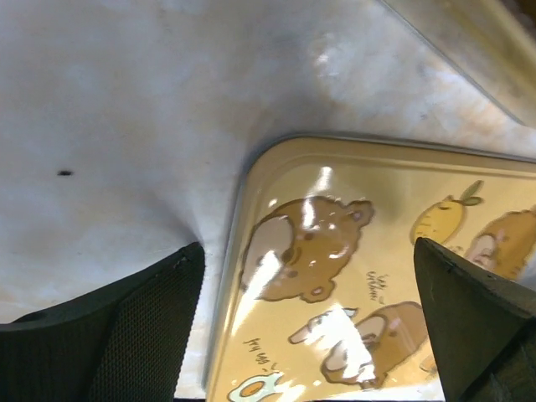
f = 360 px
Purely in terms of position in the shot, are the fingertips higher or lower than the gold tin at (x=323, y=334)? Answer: higher
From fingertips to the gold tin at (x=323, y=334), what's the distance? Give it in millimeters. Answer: 72 mm
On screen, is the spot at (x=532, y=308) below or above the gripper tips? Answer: below
